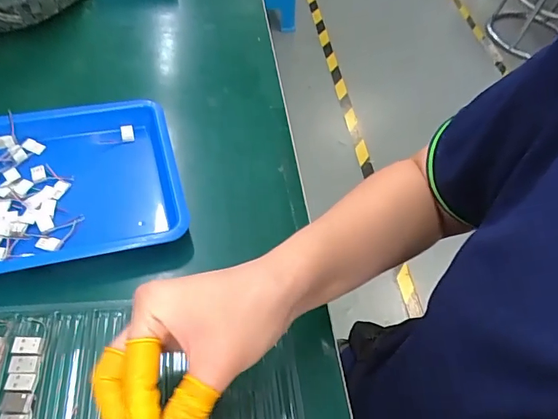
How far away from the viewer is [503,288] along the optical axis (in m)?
0.226

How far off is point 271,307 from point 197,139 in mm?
264

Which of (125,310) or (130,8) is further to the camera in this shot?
(130,8)

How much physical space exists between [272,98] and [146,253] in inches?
9.59

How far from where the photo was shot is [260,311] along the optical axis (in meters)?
0.228

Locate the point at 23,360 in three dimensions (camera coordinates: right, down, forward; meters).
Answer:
(-0.179, 0.106, 0.292)

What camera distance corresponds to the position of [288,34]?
6.175 ft

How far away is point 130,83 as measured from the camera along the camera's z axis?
548mm

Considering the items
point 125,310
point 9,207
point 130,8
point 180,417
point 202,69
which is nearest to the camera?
point 180,417

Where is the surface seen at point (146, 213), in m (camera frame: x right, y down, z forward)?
(-0.119, 0.004, 0.384)

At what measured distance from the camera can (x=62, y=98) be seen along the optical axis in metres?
0.560

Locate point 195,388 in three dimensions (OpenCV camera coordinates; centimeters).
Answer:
(-4.1, 8.7, 20.8)

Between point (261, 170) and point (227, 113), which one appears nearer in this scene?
point (261, 170)

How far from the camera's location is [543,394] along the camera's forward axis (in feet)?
0.617

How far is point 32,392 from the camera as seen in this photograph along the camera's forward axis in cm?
28.1

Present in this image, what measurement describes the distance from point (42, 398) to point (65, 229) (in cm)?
13.8

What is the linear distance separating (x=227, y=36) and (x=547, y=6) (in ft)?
6.927

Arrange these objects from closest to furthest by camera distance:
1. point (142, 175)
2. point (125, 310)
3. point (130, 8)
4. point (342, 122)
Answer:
point (125, 310)
point (142, 175)
point (130, 8)
point (342, 122)

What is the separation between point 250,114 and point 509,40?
6.397ft

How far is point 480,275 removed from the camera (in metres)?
0.249

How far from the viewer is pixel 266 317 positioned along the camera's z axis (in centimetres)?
22.8

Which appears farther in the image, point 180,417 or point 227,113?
point 227,113

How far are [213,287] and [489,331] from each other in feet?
0.461
